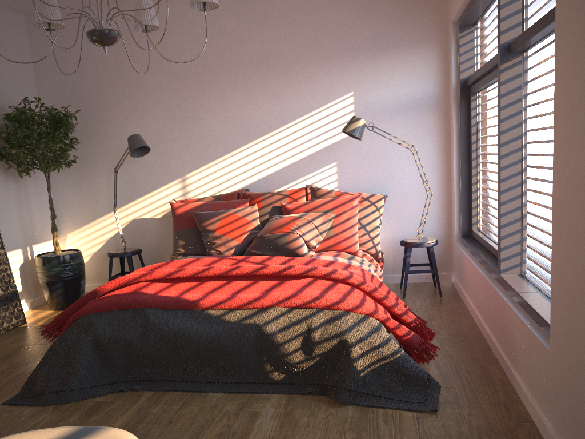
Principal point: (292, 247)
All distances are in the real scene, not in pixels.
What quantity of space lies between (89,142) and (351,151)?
8.95ft

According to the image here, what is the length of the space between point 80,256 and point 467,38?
4.08 meters

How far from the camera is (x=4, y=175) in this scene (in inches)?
188

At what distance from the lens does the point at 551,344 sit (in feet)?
6.91

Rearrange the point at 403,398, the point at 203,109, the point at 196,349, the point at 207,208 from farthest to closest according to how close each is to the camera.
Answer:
1. the point at 203,109
2. the point at 207,208
3. the point at 196,349
4. the point at 403,398

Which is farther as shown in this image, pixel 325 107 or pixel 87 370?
pixel 325 107

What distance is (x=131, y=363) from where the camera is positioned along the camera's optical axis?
3013mm

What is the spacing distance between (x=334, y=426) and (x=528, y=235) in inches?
62.9

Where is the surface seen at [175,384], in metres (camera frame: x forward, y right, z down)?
(2.99, -0.69, 0.81)

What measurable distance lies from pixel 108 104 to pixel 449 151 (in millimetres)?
3427

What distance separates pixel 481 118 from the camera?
13.6 ft

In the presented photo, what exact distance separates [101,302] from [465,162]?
127 inches

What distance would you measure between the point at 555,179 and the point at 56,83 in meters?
4.97

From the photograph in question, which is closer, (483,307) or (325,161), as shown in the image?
(483,307)

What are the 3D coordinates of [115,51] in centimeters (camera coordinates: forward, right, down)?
(507, -177, -197)

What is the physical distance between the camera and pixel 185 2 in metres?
4.87

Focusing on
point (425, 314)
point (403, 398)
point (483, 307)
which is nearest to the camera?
point (403, 398)

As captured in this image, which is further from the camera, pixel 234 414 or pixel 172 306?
pixel 172 306

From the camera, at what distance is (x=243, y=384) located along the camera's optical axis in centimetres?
291

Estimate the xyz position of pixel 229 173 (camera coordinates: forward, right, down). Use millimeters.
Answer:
(5114, -638, -746)

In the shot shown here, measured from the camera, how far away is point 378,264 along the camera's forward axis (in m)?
4.40

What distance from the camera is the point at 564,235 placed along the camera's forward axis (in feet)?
6.25

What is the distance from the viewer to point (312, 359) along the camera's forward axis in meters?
2.80
